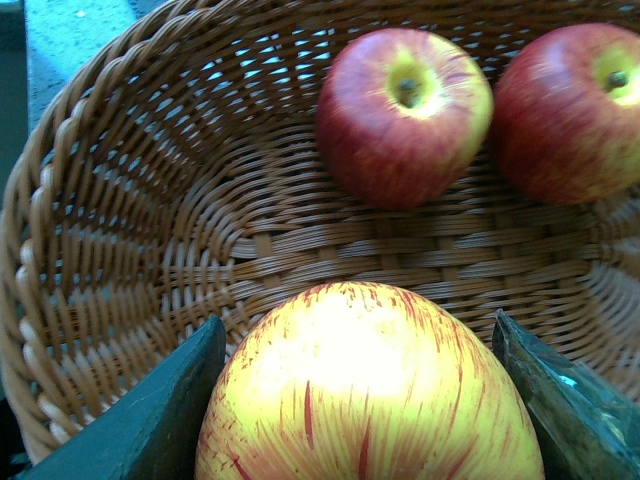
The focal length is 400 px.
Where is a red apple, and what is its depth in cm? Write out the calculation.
Pixel: (565, 127)
Opposite edges: (564, 27), (564, 203)
Apparent size = 203 - 27 = 176 px
Actual size ≈ 7.3 cm
Distance = focal length · actual size / apparent size = 400 · 7.3 / 176 = 16.6 cm
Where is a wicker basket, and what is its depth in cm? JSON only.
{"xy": [172, 199], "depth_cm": 19.6}
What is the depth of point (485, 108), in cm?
15.1
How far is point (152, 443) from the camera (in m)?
0.06
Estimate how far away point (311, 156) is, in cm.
20.5
